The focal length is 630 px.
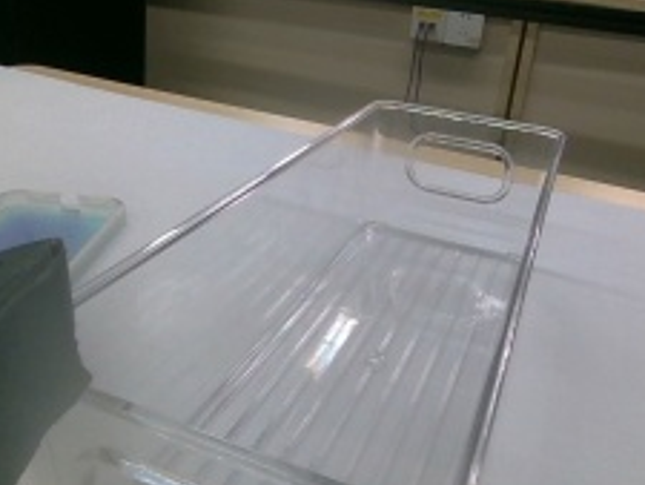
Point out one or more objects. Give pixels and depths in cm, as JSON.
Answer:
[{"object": "bin", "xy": [359, 317], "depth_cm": 27.6}]

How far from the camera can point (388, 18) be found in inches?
59.86

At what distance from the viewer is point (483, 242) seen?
0.338 meters

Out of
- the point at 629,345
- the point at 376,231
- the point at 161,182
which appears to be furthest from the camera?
the point at 161,182

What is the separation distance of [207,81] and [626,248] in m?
1.595

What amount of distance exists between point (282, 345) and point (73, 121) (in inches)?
12.96

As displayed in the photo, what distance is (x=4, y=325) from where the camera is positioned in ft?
0.232

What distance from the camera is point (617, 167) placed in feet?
4.902

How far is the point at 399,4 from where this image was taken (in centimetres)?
149.2

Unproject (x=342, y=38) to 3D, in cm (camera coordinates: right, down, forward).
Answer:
(5.1, -52.5, 158.6)

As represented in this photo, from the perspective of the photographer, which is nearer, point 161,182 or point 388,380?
point 388,380

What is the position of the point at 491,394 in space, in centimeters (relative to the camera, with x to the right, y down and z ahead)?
(3.3, 2.9, 12.2)

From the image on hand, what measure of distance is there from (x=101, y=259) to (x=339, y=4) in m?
1.388

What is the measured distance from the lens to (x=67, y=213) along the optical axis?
0.350 m

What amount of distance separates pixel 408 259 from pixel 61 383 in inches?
9.86

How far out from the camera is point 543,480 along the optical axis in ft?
0.666

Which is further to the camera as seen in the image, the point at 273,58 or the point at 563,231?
the point at 273,58

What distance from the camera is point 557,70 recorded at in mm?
1442
